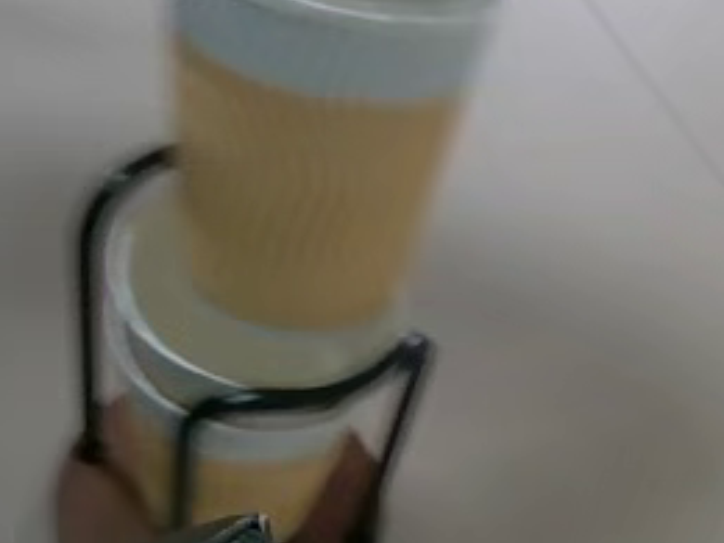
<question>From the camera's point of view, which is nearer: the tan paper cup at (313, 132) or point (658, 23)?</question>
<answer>the tan paper cup at (313, 132)</answer>
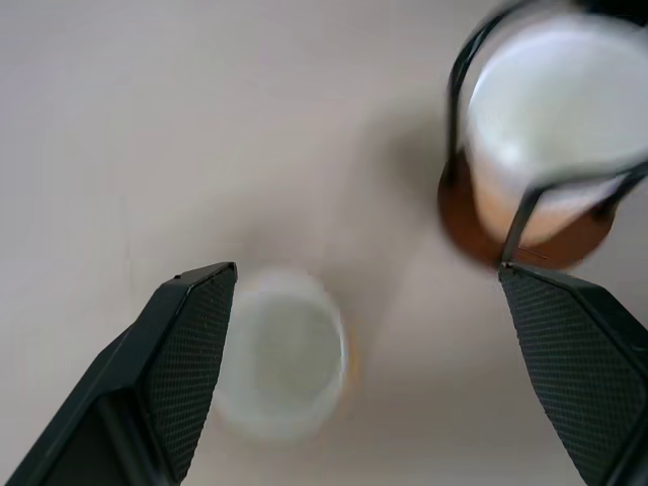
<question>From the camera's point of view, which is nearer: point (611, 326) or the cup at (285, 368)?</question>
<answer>point (611, 326)</answer>
